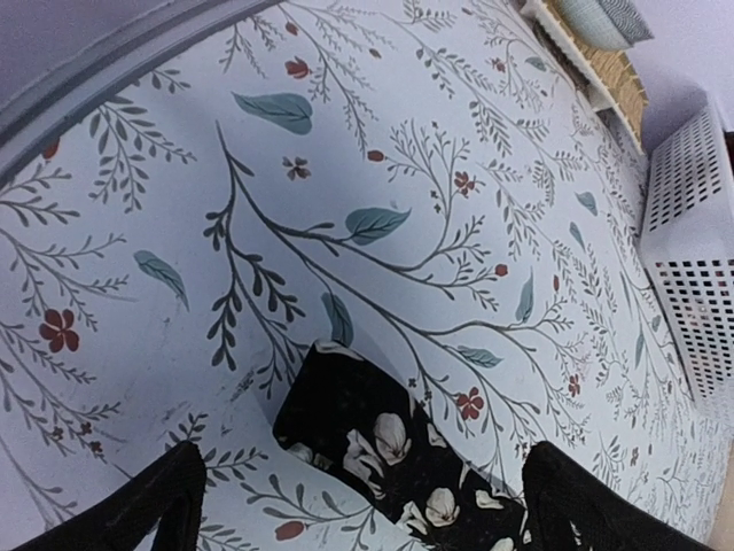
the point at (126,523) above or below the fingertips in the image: below
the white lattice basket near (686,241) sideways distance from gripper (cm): right 24.7
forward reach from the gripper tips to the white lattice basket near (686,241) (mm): 155
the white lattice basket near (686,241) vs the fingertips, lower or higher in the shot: higher
